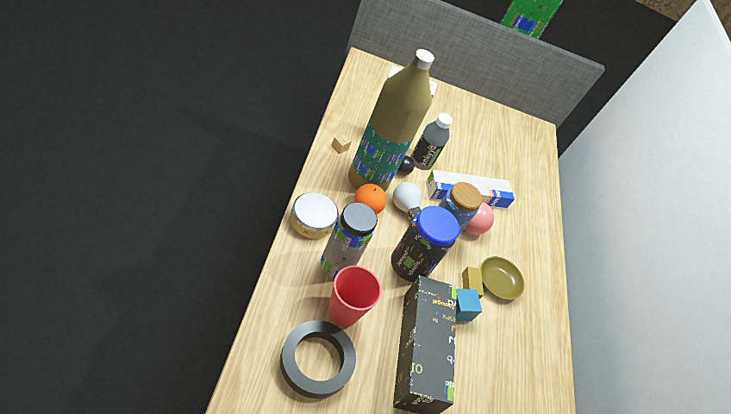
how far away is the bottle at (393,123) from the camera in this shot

33.6 inches, roughly.

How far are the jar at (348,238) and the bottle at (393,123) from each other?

Roughly 8.7 inches.

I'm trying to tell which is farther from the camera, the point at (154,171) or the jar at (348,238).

The farther one is the point at (154,171).

